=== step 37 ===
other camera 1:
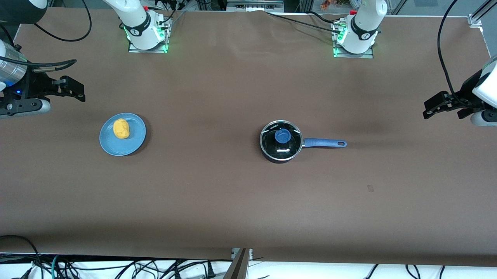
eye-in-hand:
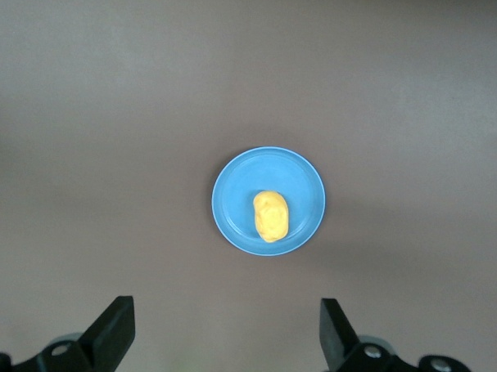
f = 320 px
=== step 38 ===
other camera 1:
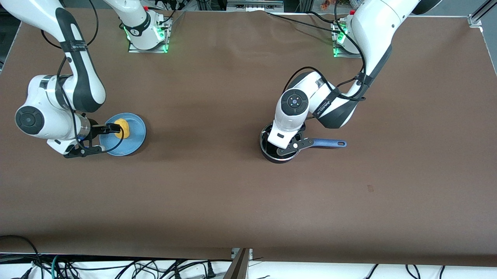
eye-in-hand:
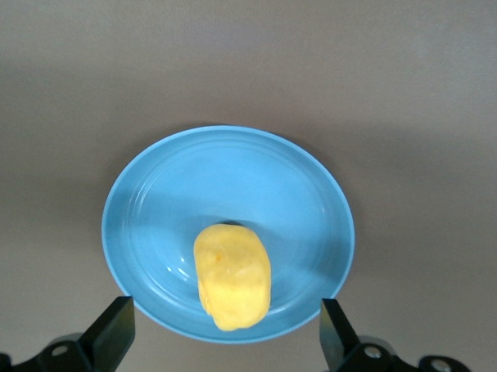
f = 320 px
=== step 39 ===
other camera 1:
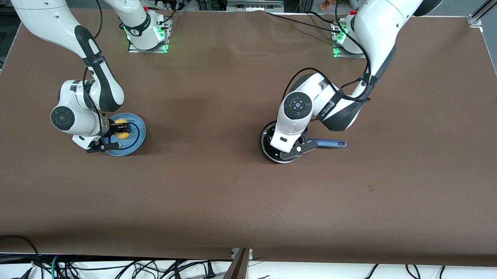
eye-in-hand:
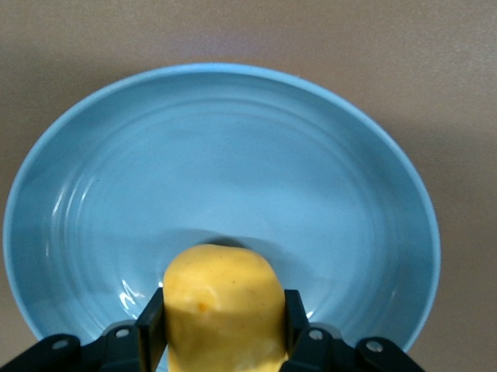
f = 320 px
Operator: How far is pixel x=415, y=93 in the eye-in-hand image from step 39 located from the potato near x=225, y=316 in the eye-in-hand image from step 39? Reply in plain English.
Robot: I'd say 12.2 cm.
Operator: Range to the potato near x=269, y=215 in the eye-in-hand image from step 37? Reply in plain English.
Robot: Close to 53.1 cm.
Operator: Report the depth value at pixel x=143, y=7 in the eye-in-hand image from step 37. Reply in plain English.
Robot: About 50.2 cm from the camera.
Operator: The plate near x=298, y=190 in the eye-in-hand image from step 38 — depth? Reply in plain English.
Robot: Around 24.4 cm.
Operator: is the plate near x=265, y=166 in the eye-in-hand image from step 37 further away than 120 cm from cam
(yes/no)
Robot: no
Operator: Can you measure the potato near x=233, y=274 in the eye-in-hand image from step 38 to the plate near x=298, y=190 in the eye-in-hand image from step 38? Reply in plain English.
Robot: ~8.0 cm
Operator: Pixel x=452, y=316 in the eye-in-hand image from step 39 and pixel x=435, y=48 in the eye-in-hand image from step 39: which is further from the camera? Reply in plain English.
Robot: That would be pixel x=452, y=316 in the eye-in-hand image from step 39.
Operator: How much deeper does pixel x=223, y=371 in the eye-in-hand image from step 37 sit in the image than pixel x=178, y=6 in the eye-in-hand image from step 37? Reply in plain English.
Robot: Around 15.0 cm, I think.
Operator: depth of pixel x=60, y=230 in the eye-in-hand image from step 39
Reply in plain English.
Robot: Looks like 15.1 cm.
